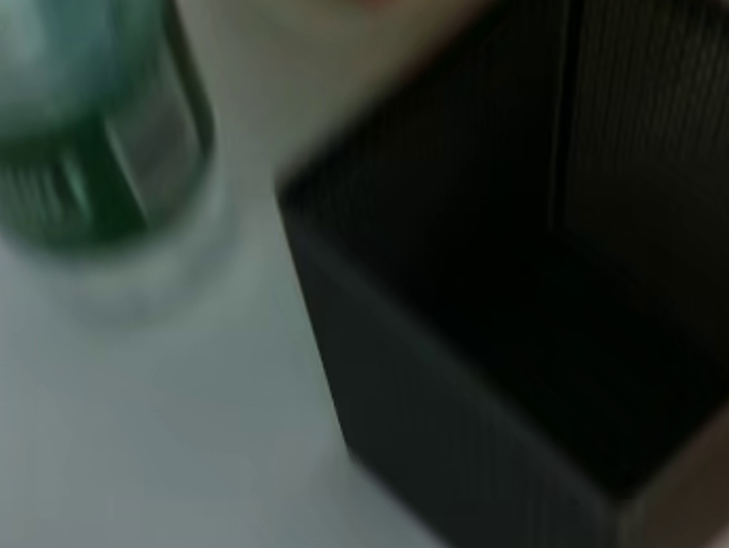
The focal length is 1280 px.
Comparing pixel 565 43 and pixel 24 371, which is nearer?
pixel 565 43

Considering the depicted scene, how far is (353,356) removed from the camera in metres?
0.23

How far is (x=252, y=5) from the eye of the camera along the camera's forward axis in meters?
0.33

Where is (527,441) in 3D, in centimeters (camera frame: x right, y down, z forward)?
(2.3, 2.4, 18.7)

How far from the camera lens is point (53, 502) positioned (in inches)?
10.98

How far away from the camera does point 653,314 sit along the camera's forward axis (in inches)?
11.15

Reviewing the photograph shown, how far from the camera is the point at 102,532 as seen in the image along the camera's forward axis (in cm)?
27.5

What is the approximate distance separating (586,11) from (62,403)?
0.14 meters

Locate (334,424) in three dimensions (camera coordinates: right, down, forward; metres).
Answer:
(-0.006, 0.033, 0.282)

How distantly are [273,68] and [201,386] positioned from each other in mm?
85

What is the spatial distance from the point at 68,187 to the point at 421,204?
68 mm

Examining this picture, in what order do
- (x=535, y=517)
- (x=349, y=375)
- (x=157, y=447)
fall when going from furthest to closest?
(x=157, y=447)
(x=349, y=375)
(x=535, y=517)

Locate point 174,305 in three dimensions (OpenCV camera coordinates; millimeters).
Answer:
(-44, 7, 296)

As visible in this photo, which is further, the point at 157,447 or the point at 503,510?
the point at 157,447

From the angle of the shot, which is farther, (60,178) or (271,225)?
(271,225)

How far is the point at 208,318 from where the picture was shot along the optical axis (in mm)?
294

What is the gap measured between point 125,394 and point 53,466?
23mm

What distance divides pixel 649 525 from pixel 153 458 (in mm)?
124

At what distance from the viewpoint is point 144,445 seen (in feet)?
0.93

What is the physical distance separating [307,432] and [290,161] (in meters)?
0.07

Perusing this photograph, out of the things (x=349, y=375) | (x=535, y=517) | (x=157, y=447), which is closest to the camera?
(x=535, y=517)

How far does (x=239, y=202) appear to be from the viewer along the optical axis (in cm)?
30.7

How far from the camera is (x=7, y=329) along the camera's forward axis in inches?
11.71
